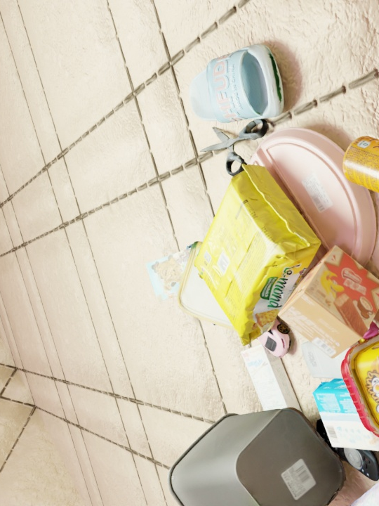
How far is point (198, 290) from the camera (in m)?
1.200
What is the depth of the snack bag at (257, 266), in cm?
91.1
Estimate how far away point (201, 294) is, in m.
1.012
